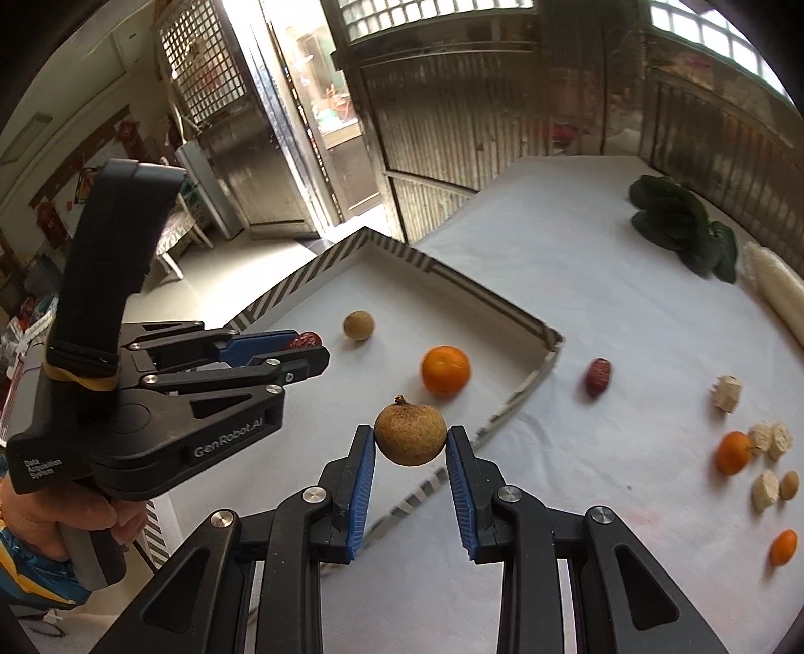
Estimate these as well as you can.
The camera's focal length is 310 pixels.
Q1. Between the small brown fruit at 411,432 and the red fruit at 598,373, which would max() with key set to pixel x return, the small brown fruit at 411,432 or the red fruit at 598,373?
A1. the red fruit

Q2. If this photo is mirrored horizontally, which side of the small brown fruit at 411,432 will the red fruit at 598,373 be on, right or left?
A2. left

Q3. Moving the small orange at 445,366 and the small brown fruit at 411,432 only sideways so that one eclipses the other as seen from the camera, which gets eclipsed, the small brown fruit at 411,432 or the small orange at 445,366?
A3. the small orange

